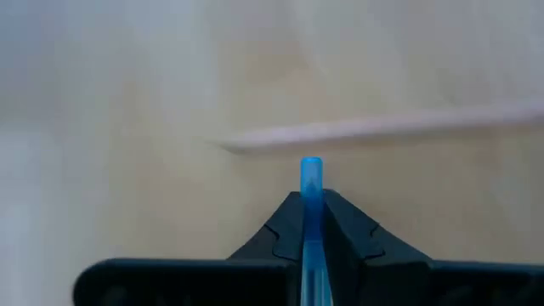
- the depth at pixel x=313, y=197? A rough figure will do. Tell me briefly.
- It's about 10 cm away.
- the depth at pixel x=314, y=20? A rough figure will do. Tell me briefly.
- It's about 13 cm away.
- the depth at pixel x=281, y=155? A rough figure will do. Tell me briefly.
- It's about 13 cm away.
